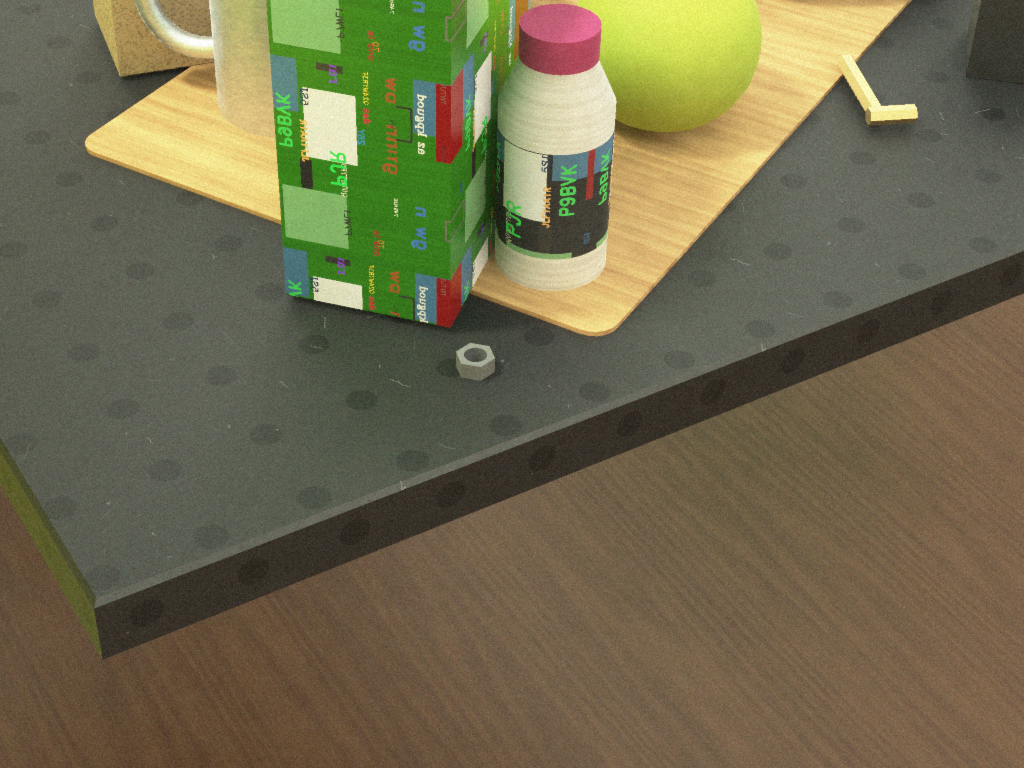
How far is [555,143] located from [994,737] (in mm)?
1045

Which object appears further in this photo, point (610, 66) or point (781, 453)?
point (781, 453)

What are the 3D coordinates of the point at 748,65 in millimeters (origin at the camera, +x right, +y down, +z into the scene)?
(100, -135, 780)

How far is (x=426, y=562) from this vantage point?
1.710 metres

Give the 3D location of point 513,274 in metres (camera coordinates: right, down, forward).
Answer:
(0.001, -0.043, 0.720)

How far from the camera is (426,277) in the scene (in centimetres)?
68.6

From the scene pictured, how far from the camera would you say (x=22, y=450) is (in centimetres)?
64.1

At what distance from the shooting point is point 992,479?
181.9 centimetres

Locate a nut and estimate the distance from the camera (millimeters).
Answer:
(475, 361), 685 millimeters

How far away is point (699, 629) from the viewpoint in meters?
1.652

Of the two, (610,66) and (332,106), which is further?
(610,66)

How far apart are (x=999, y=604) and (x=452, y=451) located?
1.153 m

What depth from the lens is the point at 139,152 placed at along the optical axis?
78.9 centimetres

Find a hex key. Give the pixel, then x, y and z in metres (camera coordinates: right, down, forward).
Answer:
[871,101], at (0.160, -0.126, 0.823)

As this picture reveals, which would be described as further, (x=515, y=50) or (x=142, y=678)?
(x=142, y=678)

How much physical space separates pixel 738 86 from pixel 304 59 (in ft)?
0.721

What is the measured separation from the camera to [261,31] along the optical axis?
2.522 feet

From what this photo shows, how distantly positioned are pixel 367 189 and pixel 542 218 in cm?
7.0

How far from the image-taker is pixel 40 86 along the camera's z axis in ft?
2.738
